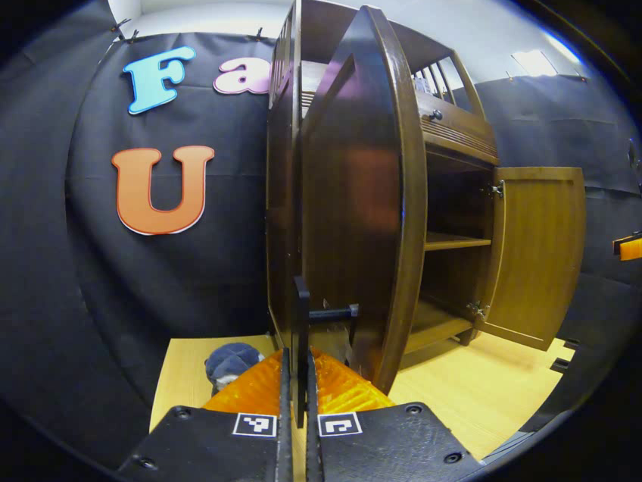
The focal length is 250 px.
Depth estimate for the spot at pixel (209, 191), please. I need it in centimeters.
It's roughly 66.0 centimeters from the lens.
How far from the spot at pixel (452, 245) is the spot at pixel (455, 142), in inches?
approx 10.1 inches
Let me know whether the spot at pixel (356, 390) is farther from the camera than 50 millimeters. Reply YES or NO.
YES
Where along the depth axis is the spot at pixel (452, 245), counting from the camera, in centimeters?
It's about 47.5 centimeters away.
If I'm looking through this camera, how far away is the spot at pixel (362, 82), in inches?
5.6 inches from the camera.
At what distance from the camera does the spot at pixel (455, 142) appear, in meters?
0.434 meters.
